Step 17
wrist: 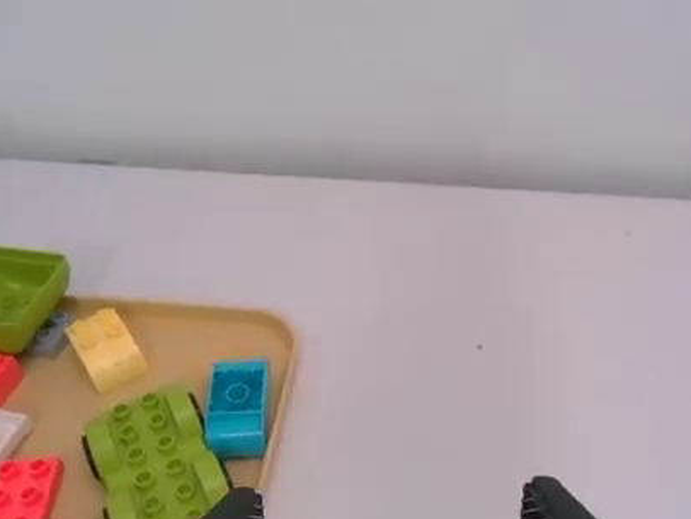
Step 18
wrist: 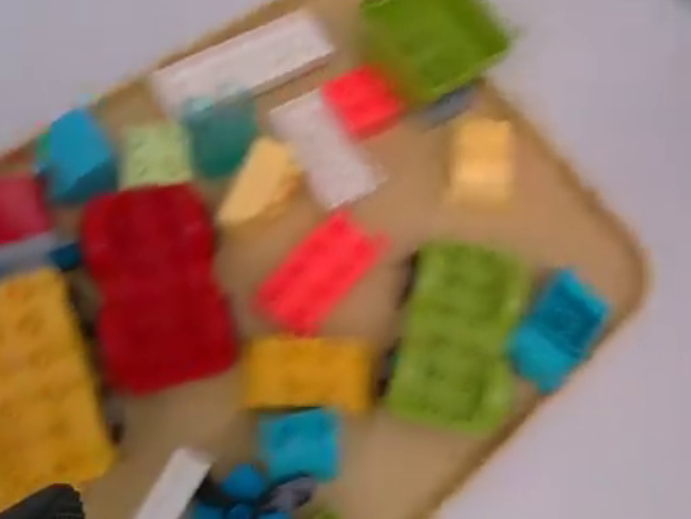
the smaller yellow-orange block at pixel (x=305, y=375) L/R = left
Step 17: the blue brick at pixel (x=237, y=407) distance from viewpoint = 36.9 cm
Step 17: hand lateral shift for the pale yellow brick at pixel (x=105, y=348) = left: 17.3 cm
